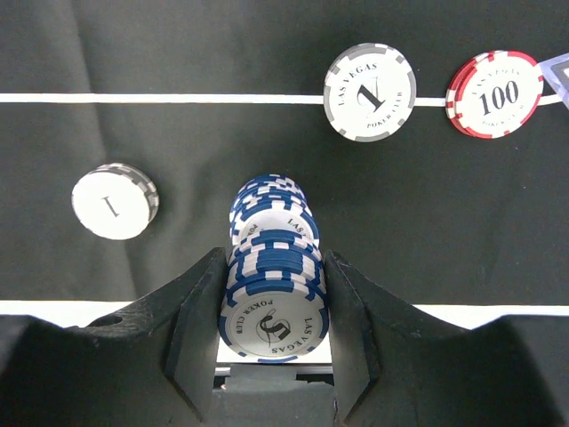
Which one is more distant from the lens: the spot at pixel (x=170, y=371) or the spot at pixel (x=20, y=274)?
=> the spot at pixel (x=20, y=274)
please estimate depth for the spot at pixel (x=292, y=110)
=> 0.172 m
How far from the spot at pixel (x=188, y=197) is the spot at pixel (x=190, y=169)?
=> 0.017 m
Work out which of the spot at pixel (x=382, y=374) and the spot at pixel (x=479, y=117) is closer to the camera.
=> the spot at pixel (x=382, y=374)
